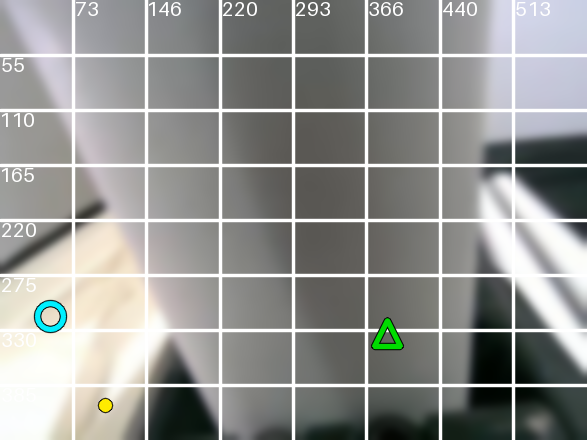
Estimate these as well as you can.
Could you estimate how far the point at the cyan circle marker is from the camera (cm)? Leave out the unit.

33.4

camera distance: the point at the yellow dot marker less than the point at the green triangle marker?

no

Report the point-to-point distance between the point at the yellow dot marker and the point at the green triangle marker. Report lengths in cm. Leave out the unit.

26.2

